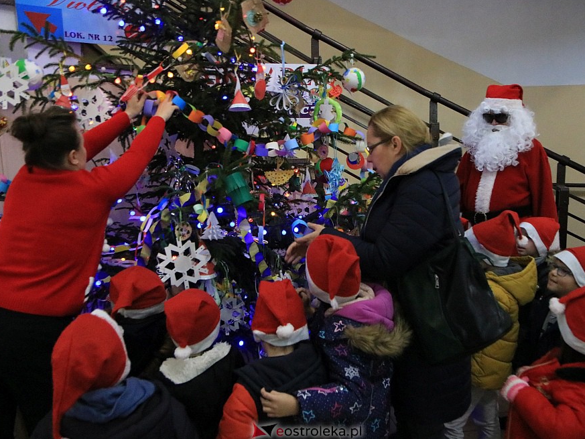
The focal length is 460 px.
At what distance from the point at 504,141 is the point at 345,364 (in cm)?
182

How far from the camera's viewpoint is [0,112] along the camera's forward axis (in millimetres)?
2449

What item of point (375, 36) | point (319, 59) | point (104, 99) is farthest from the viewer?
point (375, 36)

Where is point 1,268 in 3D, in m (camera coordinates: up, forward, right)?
(-0.17, 1.60, -1.00)

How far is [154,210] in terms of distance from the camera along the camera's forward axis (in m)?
1.98

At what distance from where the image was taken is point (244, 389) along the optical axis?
143 cm

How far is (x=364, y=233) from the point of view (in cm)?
167

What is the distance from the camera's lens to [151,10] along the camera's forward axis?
6.73 ft

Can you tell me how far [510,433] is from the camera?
64.1 inches

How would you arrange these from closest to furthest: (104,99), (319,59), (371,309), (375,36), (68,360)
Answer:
1. (68,360)
2. (371,309)
3. (104,99)
4. (319,59)
5. (375,36)

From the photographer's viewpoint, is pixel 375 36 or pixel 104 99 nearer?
pixel 104 99

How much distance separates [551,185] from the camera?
2.60m

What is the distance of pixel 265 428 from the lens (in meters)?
1.43

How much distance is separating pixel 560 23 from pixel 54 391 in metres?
5.39

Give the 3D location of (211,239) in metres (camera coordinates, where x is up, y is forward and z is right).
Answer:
(-0.09, 1.95, -0.34)

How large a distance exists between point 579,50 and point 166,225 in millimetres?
4736

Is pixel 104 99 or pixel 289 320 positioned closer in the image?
pixel 289 320

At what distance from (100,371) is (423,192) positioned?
1.11 m

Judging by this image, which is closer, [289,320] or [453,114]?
[289,320]

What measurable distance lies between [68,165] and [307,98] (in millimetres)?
1217

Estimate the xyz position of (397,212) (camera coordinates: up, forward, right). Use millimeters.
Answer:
(23, 1533, 356)

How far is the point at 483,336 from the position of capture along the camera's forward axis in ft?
4.91

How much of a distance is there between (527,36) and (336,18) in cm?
201
